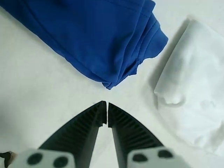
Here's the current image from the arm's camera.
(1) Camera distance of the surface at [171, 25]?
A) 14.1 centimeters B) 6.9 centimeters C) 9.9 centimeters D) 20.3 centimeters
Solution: D) 20.3 centimeters
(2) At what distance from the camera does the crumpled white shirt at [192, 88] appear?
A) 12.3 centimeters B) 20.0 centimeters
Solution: B) 20.0 centimeters
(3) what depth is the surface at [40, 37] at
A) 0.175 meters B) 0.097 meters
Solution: A) 0.175 meters
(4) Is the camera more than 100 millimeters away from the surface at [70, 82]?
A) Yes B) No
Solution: A) Yes
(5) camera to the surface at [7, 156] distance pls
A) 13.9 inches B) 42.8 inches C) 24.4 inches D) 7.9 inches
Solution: D) 7.9 inches
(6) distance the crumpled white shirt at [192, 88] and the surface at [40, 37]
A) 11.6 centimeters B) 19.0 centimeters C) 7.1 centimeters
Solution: B) 19.0 centimeters
